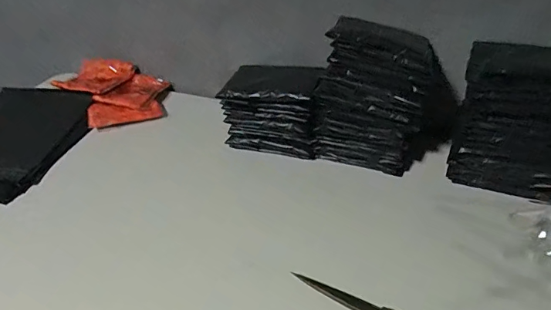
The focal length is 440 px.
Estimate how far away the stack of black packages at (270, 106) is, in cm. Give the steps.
Opposite edges: (216, 96), (311, 96)
True size ≈ 15.4 cm
Size in the image = 311 − 216 = 95 px
Depth = focal length × true size / size in the image = 440 × 15.4 / 95 = 71.3 cm
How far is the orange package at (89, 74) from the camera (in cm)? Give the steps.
Opposite edges: (50, 83), (139, 70)
True size ≈ 17.6 cm
Size in the image = √((139 − 50)² + (83 − 70)²) = 90 px
Depth = focal length × true size / size in the image = 440 × 17.6 / 90 = 86.0 cm
